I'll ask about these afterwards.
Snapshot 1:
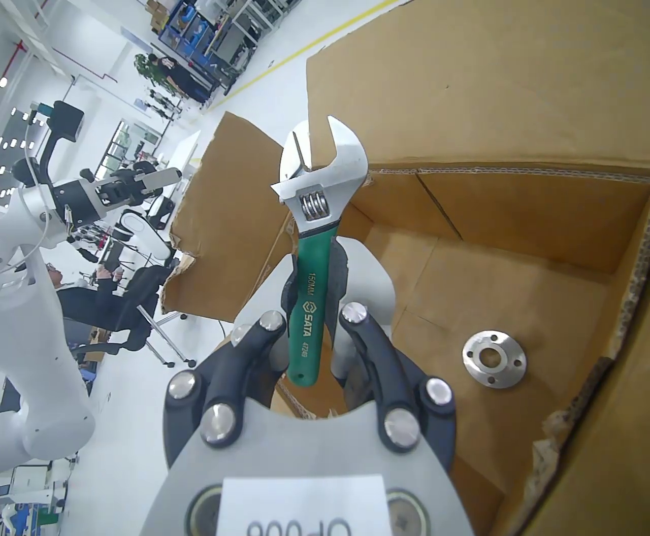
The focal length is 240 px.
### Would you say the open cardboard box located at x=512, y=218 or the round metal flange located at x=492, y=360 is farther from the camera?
round metal flange

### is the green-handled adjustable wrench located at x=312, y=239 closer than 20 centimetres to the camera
Yep

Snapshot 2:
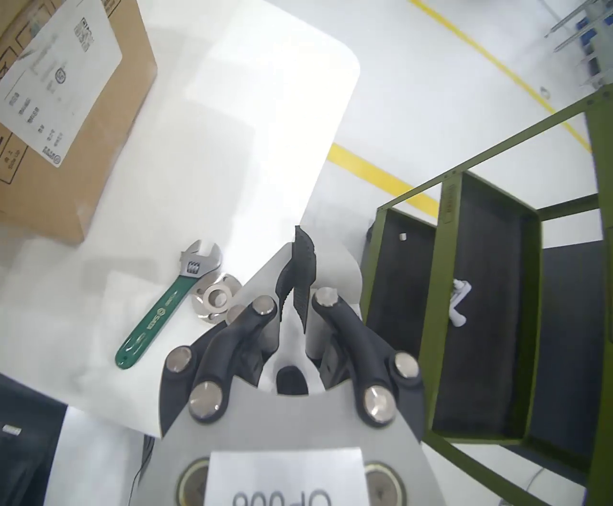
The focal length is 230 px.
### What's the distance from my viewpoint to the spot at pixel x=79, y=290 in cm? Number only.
22.8

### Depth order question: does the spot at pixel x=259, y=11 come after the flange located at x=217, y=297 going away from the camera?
Yep

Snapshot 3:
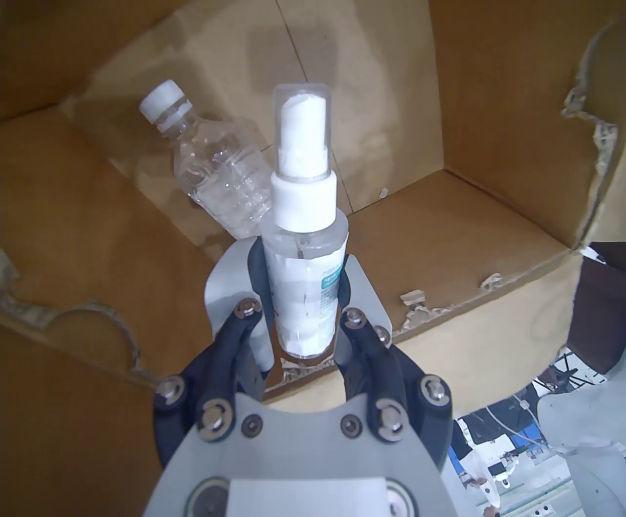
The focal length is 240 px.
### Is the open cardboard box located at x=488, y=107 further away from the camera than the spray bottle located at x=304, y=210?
Yep

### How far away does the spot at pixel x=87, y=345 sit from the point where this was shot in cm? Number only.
11.6

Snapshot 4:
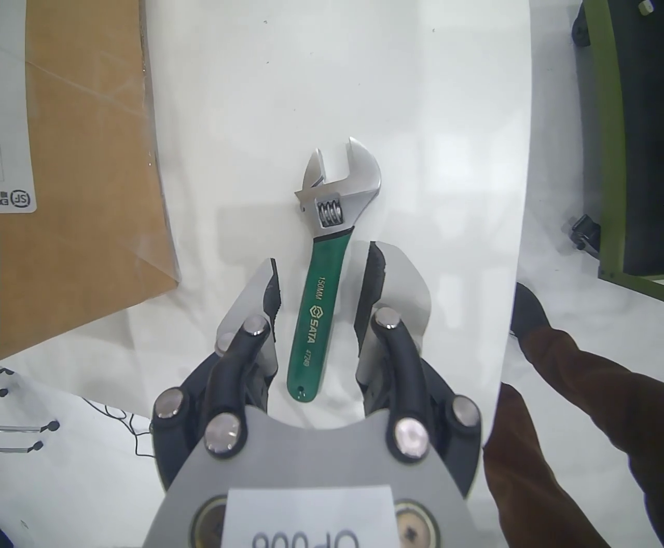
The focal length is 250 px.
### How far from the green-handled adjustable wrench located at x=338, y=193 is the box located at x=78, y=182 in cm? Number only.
12.4

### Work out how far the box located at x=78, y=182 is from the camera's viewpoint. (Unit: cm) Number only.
11.2

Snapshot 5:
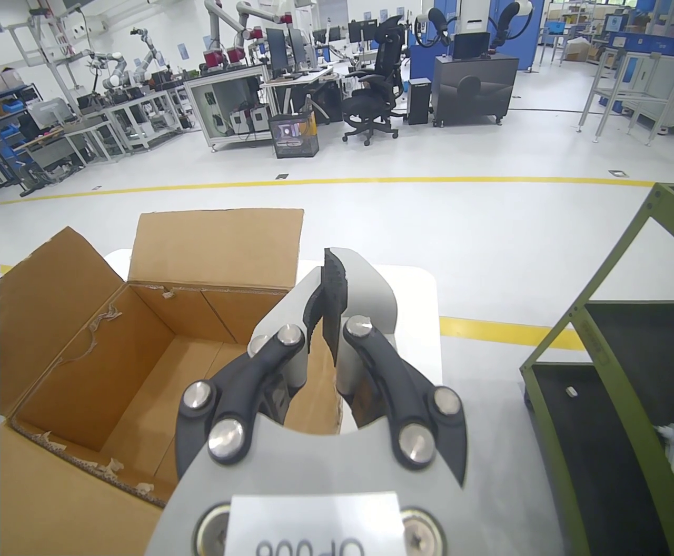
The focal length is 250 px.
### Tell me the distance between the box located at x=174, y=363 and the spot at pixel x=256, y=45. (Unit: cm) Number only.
389.5

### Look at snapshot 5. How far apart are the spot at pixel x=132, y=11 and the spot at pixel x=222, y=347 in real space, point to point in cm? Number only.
744.6

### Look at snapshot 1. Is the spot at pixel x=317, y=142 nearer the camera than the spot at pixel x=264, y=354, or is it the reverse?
spot at pixel x=264, y=354

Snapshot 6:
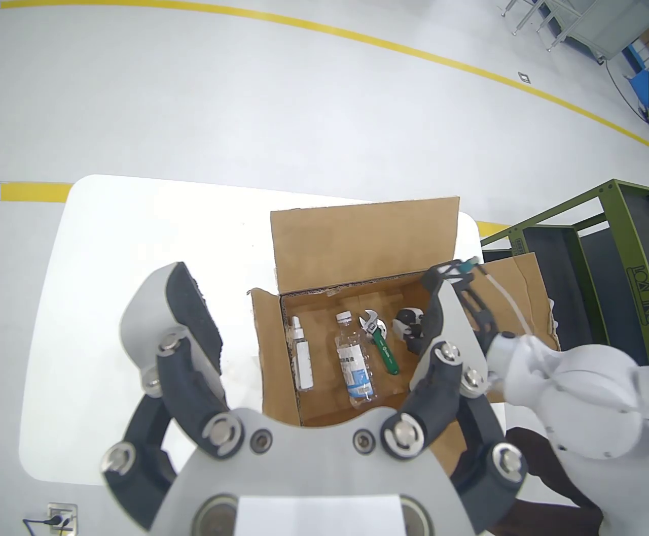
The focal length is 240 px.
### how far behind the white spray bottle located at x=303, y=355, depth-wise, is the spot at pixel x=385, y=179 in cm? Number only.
96.4

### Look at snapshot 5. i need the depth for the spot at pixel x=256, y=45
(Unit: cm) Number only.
295.0

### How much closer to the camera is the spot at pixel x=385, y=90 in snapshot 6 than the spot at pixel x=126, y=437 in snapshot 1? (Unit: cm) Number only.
89.7

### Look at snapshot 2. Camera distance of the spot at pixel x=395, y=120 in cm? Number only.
120.6

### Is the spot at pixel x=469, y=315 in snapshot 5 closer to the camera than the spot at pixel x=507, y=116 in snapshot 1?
Nope

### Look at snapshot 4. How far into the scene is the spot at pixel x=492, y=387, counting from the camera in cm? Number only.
13.3

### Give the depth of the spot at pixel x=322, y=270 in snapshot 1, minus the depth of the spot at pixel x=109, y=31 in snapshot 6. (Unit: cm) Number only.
-115.5

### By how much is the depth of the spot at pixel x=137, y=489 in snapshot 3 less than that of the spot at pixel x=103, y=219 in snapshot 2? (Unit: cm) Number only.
13.7

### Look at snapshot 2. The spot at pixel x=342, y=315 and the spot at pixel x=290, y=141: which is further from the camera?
spot at pixel x=290, y=141

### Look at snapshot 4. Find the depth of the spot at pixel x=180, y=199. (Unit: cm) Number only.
15.7

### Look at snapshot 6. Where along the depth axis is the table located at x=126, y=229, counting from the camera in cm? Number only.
48.8

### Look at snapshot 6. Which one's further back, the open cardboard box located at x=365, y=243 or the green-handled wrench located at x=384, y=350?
green-handled wrench

